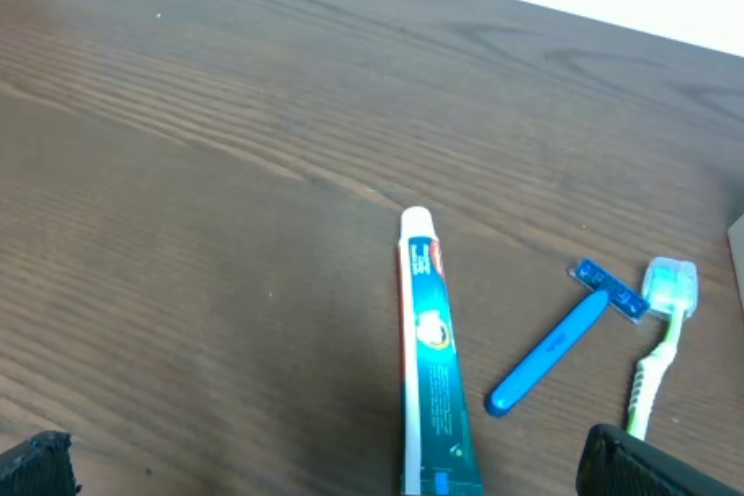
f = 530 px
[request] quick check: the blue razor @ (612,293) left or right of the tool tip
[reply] Right for the blue razor @ (612,293).
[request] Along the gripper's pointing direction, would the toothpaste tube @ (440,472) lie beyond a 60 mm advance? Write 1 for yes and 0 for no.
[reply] 1
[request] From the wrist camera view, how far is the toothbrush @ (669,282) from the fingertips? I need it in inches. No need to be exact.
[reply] The gap is 10 in.
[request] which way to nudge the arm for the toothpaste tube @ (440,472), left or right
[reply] I'm going with right.
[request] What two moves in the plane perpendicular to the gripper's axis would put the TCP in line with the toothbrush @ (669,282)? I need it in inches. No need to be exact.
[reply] In gripper coordinates, pointing the fingers straight at the toothbrush @ (669,282) calls for a shift of 7 in right and 2 in down.
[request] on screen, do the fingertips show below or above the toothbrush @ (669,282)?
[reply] In the photo, the fingertips are below the toothbrush @ (669,282).
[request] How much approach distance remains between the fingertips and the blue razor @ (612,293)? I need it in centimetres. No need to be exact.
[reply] About 17 cm.
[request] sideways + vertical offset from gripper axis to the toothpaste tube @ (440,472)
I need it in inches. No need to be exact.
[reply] Move the gripper 2 in right and 4 in down.
